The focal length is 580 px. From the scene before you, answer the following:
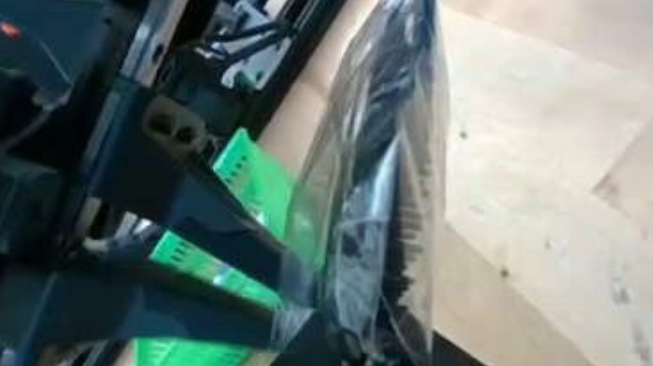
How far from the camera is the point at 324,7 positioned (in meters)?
0.483

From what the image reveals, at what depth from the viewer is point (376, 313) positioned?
82 mm

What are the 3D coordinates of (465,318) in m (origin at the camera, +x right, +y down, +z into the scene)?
(0.059, 0.058, 0.245)

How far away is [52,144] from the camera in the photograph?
0.483 ft

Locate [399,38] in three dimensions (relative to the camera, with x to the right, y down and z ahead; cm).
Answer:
(1.2, -2.4, 10.1)

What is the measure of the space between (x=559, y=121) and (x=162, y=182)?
177 mm

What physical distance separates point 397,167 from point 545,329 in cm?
15.4

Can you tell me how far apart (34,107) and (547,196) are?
7.55 inches

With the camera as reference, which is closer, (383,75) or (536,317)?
(383,75)

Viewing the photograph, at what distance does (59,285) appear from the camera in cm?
13.9

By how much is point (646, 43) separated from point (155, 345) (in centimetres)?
32.7

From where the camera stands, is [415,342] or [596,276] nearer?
[415,342]

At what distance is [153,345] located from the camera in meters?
0.381

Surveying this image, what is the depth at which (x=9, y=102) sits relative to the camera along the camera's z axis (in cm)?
13.9

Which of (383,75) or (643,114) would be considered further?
(643,114)

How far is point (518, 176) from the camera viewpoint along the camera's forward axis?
0.845 ft

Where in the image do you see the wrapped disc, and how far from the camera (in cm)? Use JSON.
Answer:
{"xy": [392, 146], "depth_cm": 9.0}

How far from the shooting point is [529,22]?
0.297 meters
